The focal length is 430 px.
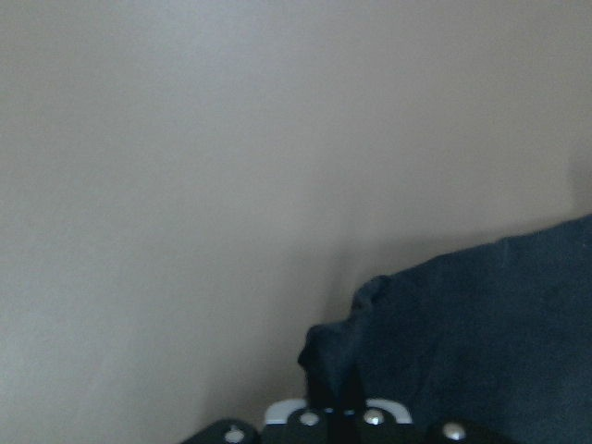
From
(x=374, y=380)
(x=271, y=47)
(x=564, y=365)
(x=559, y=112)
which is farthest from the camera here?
(x=559, y=112)

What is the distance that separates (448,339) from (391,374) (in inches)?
1.27

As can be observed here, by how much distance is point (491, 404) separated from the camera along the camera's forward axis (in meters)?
0.175

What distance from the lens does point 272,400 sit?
169mm

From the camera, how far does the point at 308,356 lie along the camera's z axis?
0.142 m

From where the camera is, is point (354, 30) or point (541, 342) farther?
point (354, 30)

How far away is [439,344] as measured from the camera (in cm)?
18.3

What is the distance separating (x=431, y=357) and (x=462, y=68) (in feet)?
0.568

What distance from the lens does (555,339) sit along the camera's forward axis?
7.64 inches

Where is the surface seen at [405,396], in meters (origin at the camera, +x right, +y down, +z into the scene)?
(0.043, 0.067, 0.168)

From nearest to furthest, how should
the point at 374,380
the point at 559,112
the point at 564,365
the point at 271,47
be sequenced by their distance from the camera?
1. the point at 374,380
2. the point at 564,365
3. the point at 271,47
4. the point at 559,112

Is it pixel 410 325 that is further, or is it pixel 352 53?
pixel 352 53

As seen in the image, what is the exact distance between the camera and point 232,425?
10.7cm

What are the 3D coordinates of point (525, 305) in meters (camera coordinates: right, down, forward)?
(0.106, 0.038, 0.199)

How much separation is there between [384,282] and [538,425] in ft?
0.276

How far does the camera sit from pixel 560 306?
20.1cm

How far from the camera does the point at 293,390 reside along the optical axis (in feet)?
0.564

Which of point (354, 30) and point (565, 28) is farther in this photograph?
point (565, 28)

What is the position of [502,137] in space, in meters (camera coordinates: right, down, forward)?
(0.120, -0.050, 0.250)

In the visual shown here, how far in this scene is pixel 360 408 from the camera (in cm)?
11.8

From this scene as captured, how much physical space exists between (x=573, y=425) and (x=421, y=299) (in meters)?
0.081

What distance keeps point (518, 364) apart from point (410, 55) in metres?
0.172
